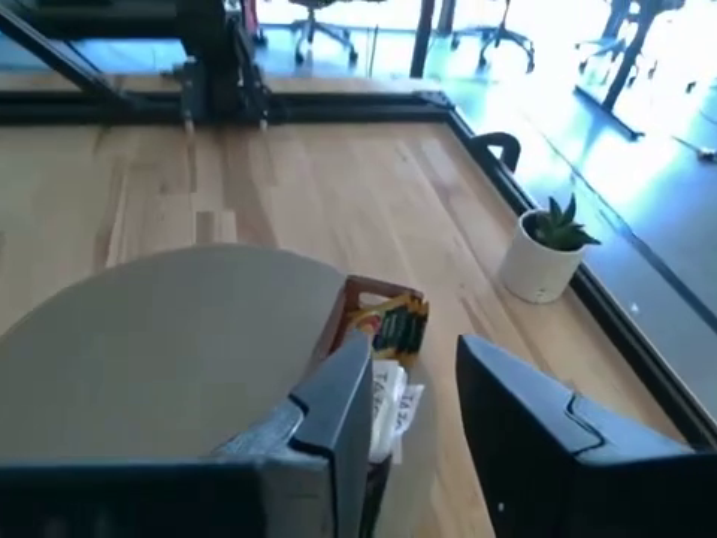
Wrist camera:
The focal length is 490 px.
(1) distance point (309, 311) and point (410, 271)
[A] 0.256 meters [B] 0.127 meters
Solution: B
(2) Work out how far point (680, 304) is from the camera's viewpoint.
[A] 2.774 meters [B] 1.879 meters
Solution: B
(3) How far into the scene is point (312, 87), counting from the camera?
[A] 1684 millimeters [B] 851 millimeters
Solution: B
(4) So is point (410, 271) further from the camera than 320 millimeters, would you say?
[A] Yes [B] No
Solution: A
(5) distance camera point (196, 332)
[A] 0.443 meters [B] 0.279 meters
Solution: A
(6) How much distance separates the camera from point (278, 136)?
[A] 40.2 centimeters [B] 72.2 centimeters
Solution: B
